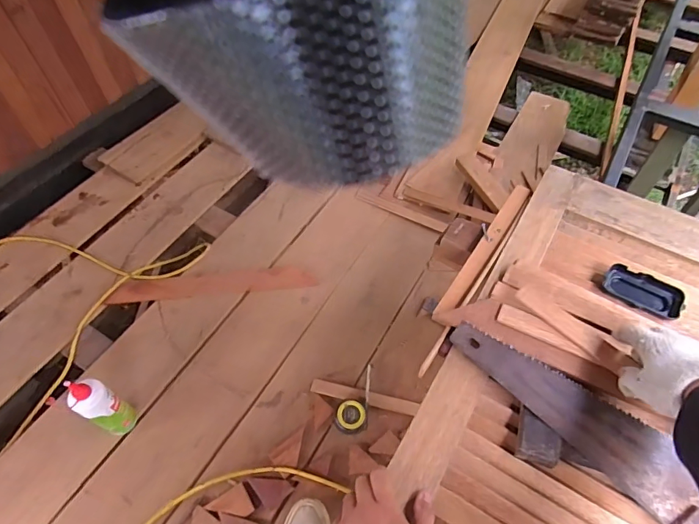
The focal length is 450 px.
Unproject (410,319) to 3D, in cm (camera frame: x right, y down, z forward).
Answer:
(16.3, 15.0, 117.6)

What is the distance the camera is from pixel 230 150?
1618mm

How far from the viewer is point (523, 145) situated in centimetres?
157.7

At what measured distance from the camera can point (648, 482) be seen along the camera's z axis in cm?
49.2

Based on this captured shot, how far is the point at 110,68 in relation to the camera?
152.1cm

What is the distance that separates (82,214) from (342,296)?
84.1 centimetres

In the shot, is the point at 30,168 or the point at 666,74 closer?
the point at 30,168

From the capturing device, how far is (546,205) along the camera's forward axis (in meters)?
0.763

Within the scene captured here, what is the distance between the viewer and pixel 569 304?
619 millimetres

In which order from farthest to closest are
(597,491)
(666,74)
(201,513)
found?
(666,74) → (201,513) → (597,491)

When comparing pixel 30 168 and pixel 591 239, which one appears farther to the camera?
pixel 30 168

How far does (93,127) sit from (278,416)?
3.844 ft

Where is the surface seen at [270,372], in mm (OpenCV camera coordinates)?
(-189, 268, 1107)

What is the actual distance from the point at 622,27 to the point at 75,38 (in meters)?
2.066

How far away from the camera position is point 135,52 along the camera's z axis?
5.172 feet

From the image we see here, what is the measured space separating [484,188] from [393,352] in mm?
597

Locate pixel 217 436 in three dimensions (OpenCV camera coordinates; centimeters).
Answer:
(-29.3, 39.2, 102.5)

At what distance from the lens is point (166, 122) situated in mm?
1605

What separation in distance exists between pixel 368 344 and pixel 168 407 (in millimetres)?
488

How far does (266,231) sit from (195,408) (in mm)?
538

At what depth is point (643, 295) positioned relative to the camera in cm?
65.3

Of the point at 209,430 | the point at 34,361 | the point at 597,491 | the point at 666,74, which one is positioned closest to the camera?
the point at 597,491
